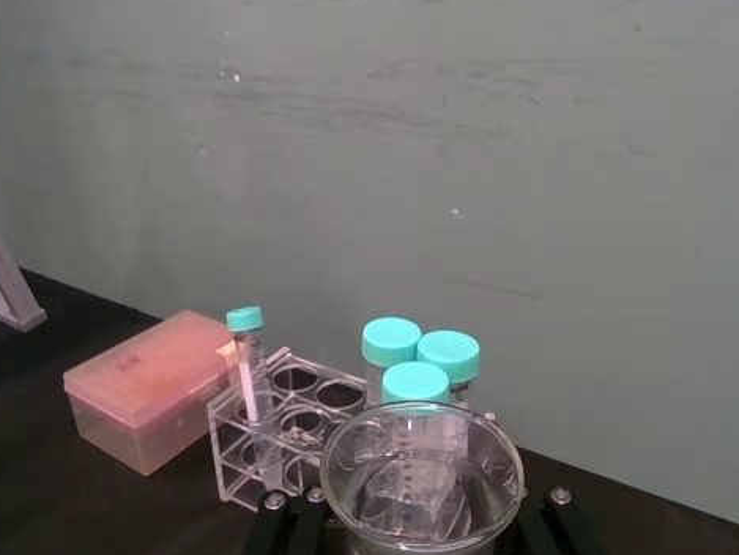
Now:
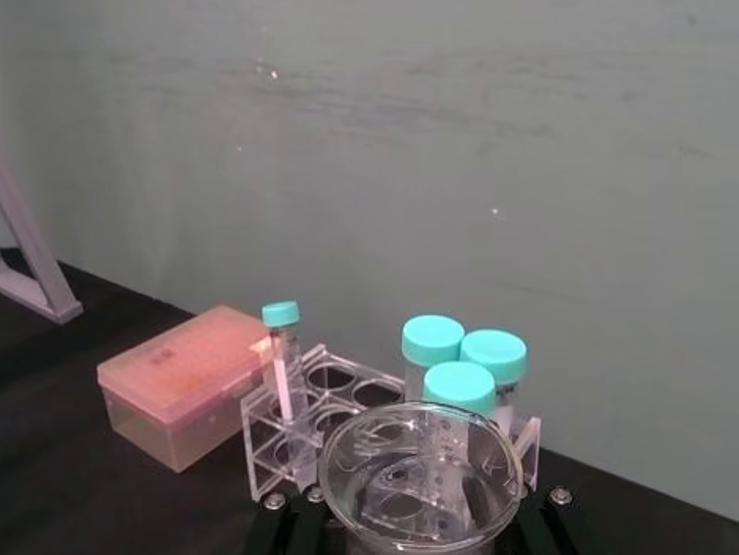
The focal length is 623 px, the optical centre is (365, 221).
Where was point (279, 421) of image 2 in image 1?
[245, 423]
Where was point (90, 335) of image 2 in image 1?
[55, 343]
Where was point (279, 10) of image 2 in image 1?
[241, 14]
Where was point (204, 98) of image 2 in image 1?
[166, 102]
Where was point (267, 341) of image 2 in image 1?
[231, 345]
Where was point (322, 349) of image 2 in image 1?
[286, 351]
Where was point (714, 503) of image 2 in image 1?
[666, 487]
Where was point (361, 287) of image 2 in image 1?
[326, 288]
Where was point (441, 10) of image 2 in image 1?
[400, 16]
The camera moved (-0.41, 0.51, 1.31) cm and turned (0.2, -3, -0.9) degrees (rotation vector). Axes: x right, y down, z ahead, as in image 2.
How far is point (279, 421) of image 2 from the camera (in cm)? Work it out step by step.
In image 1: (245, 423)
Lens distortion: small
Without the rotation = (245, 423) rotated by (-0.2, 3, 0.9) degrees = (275, 422)
Shift in x = 275 - 279 = -4 px, too small to triangulate
Depth: about 36.0 cm
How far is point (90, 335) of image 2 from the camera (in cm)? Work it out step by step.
In image 1: (55, 343)
Lens distortion: small
Without the rotation = (55, 343) rotated by (-0.2, 3, 0.9) degrees = (93, 338)
Shift in x = 93 - 90 = 3 px, too small to triangulate
Depth: about 57.8 cm
